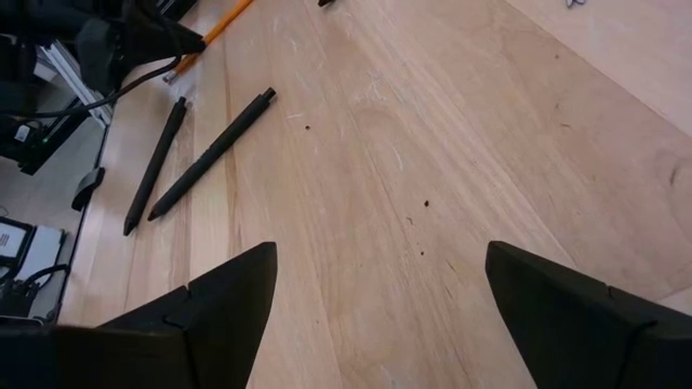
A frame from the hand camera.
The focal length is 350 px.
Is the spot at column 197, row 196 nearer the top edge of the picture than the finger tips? yes
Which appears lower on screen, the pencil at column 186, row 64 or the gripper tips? the gripper tips
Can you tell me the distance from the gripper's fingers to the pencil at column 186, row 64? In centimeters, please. 39.8cm
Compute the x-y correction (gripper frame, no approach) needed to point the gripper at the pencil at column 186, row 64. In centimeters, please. 20.0cm left, then 5.8cm up
